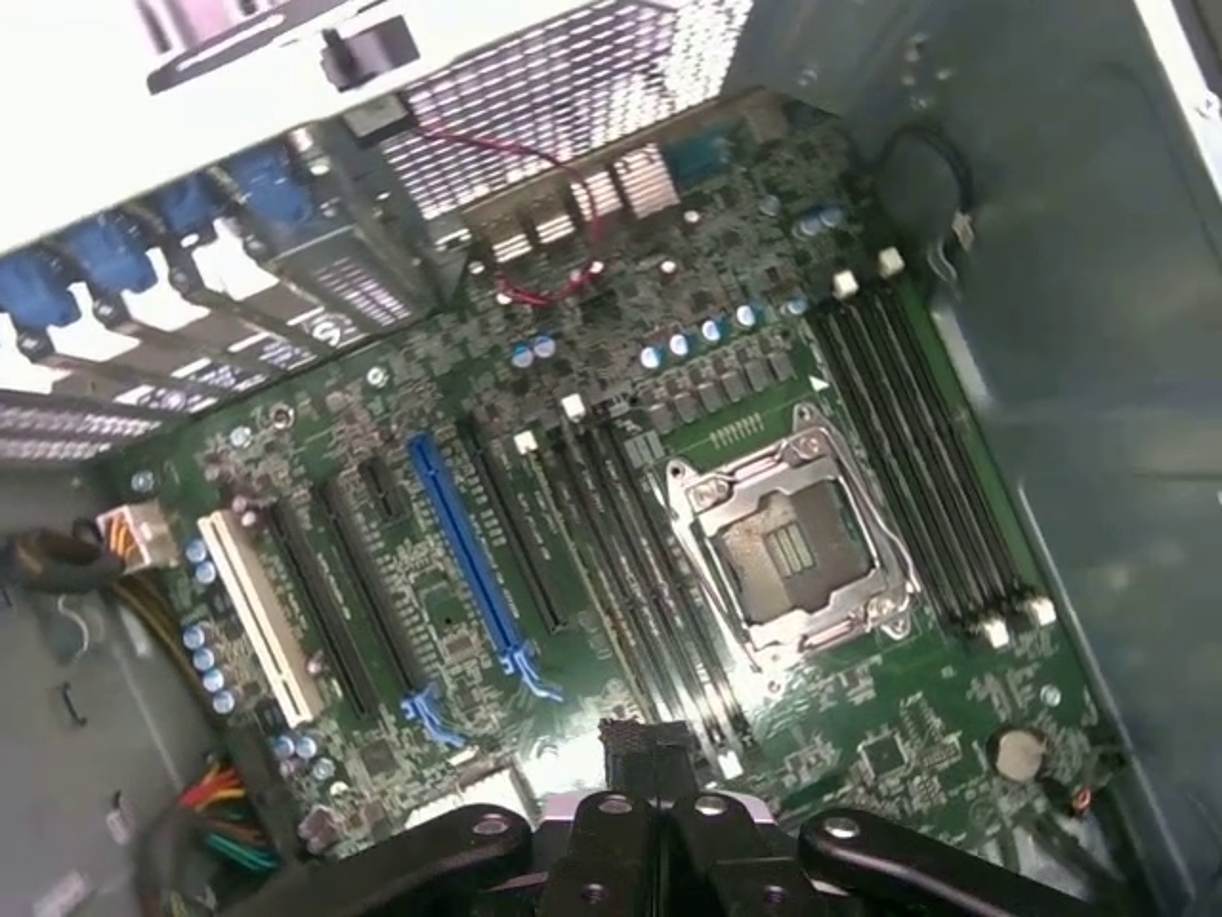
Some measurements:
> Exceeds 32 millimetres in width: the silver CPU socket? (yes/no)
Yes
